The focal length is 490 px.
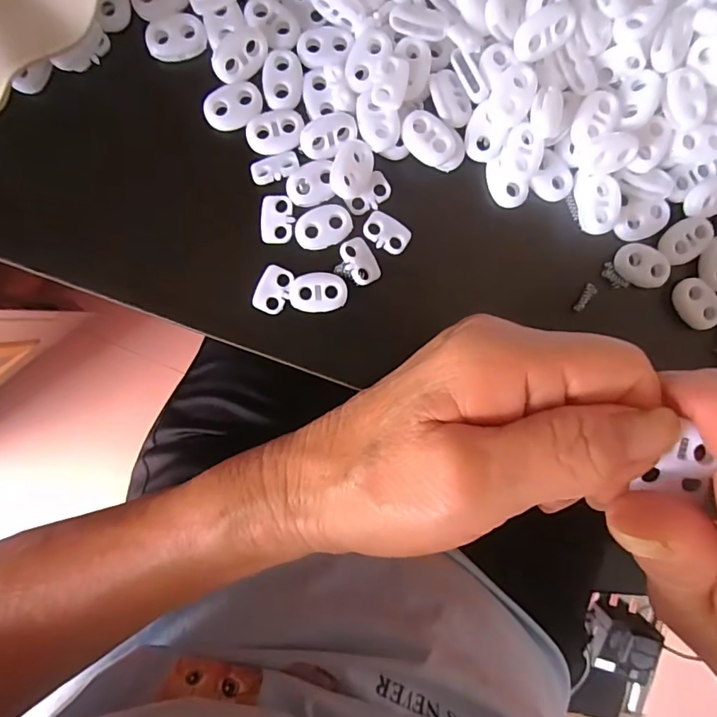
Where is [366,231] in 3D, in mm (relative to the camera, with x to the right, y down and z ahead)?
(3, -51, 195)

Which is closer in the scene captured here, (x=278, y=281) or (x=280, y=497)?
(x=280, y=497)

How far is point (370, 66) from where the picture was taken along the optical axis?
0.18 meters

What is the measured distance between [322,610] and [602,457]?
20.0 cm

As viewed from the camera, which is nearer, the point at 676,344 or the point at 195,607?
the point at 676,344

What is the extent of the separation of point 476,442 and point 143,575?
0.390ft

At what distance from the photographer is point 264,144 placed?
0.621 feet

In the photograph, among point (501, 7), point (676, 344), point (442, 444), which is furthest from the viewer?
point (676, 344)

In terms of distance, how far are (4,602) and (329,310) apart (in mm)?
153

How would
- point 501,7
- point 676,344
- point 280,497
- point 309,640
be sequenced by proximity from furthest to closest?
point 309,640
point 676,344
point 501,7
point 280,497

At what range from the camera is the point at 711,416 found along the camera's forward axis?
12.4 cm

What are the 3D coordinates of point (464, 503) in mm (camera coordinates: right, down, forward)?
(25, 35, 119)

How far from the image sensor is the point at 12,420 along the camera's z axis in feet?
3.23

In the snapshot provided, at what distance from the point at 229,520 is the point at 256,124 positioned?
0.472 feet

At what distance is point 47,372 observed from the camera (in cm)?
93.4

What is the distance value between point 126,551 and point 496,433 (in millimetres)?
128

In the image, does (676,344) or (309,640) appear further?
(309,640)

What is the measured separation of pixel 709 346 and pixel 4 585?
0.29m

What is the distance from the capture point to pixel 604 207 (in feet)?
0.63

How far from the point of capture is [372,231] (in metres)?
0.20

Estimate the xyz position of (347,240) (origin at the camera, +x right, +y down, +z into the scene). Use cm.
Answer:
(-0.4, -4.7, 19.5)

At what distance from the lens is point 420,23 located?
18.2cm

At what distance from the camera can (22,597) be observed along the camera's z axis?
17.0 centimetres
